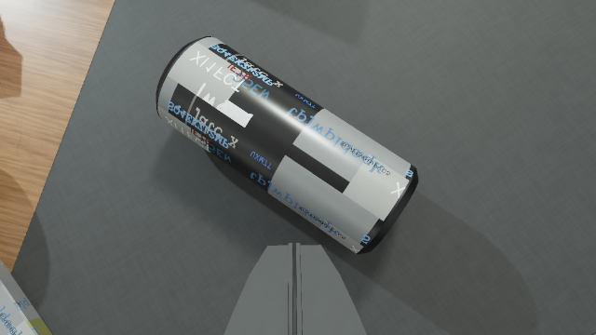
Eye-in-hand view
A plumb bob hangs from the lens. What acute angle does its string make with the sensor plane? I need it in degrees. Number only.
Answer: 78
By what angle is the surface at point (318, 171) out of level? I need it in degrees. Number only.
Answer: 15
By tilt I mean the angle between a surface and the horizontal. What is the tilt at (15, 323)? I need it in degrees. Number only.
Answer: 0
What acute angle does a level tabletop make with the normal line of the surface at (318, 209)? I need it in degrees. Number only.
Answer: 37
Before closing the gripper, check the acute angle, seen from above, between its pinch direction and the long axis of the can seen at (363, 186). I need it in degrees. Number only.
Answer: 35
